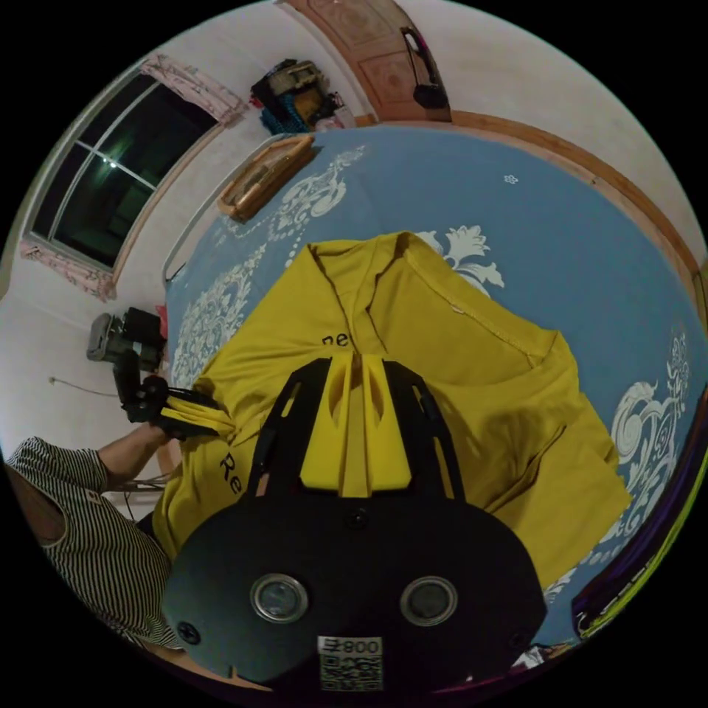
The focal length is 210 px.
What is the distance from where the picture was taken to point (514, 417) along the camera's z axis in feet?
0.549

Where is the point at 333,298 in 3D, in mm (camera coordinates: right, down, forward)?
(-32, -91, 286)

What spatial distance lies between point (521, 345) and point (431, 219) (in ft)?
0.724

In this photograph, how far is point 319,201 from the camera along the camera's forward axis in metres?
0.386

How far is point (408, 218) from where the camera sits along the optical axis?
10.84 inches

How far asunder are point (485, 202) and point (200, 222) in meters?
1.126

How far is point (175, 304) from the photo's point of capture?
0.678 m

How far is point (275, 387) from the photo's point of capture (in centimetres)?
29.9

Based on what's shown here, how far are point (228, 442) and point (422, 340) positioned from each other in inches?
14.74

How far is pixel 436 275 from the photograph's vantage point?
233 millimetres

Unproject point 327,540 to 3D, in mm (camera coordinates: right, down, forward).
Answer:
(-7, 44, 40)

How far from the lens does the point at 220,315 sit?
18.04 inches

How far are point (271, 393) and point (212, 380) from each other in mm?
186

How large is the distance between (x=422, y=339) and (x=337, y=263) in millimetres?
178

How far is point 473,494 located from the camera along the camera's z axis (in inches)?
6.59

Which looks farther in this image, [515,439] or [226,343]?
[226,343]

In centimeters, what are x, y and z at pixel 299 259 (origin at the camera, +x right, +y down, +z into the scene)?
(-10.0, -18.1, 33.2)

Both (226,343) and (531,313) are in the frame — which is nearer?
(531,313)

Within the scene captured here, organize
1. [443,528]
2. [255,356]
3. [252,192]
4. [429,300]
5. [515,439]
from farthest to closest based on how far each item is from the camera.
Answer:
[252,192], [255,356], [429,300], [515,439], [443,528]

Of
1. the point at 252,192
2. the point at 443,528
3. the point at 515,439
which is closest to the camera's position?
the point at 443,528

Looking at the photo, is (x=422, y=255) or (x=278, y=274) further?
(x=278, y=274)

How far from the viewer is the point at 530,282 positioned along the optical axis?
0.612 ft

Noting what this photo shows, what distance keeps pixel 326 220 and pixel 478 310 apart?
333mm
